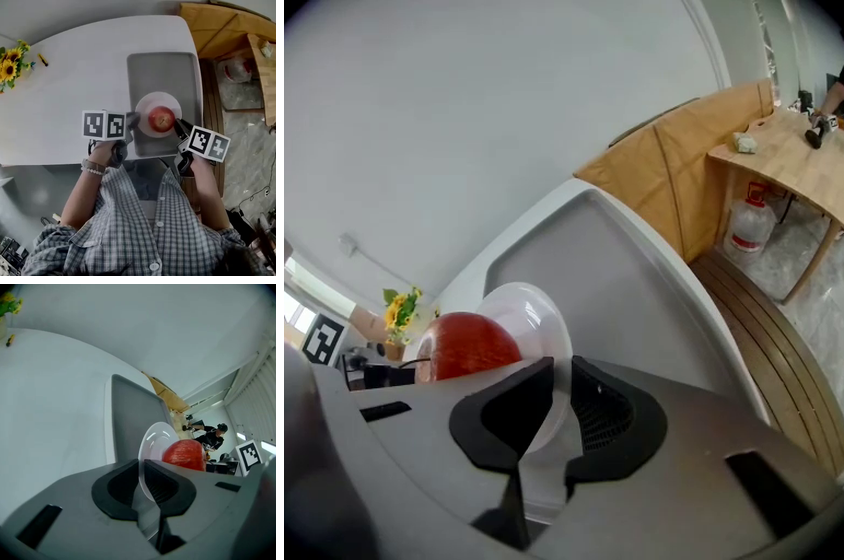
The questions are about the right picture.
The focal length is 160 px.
Operator: Which object has the greater depth, the spot at pixel 651,162 or the spot at pixel 440,189? Answer in a sentence.
Robot: For the spot at pixel 651,162 versus the spot at pixel 440,189, the deeper object is the spot at pixel 651,162.
Operator: Which object has the greater depth, the spot at pixel 655,159 or the spot at pixel 595,212? Answer in a sentence.
Robot: For the spot at pixel 655,159 versus the spot at pixel 595,212, the deeper object is the spot at pixel 655,159.
Operator: Which object has the greater depth, the spot at pixel 431,242 or the spot at pixel 615,269? Answer in a sentence.
Robot: For the spot at pixel 431,242 versus the spot at pixel 615,269, the deeper object is the spot at pixel 431,242.
Operator: I'd like the distance from the camera to the spot at pixel 568,174. Report lengths in inches. Answer in a sentence.
Robot: As far as I can tell, the spot at pixel 568,174 is 21.4 in from the camera.
